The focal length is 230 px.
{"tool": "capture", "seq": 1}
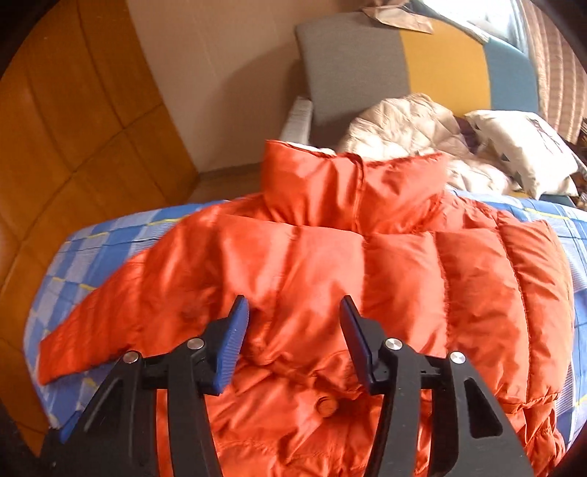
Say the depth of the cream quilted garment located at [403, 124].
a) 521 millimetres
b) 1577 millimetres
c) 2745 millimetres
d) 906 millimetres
a
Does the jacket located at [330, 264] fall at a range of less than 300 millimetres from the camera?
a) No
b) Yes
b
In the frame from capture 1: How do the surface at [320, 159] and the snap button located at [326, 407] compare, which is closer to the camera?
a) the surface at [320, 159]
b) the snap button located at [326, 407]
b
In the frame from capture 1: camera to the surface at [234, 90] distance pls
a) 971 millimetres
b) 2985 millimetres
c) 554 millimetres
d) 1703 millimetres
a
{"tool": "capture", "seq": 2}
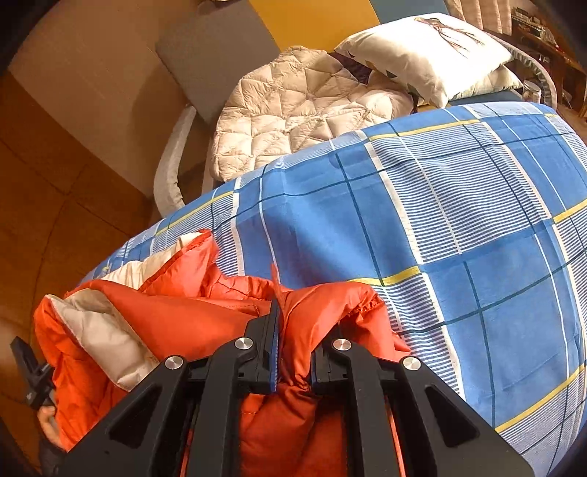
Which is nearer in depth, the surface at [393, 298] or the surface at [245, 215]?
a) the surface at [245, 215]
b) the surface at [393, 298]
b
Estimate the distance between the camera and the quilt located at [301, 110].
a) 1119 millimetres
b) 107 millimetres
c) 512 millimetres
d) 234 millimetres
c
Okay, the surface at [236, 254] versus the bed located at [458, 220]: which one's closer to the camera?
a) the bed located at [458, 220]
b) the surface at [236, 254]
a
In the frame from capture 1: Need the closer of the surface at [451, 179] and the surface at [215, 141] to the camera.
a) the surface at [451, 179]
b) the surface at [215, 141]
a
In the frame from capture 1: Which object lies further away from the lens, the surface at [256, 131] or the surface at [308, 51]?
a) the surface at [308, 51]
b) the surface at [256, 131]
b
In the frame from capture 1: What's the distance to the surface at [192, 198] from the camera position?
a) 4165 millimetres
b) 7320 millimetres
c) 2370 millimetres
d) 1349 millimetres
d
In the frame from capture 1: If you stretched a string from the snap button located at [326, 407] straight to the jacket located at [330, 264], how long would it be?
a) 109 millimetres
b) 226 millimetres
a
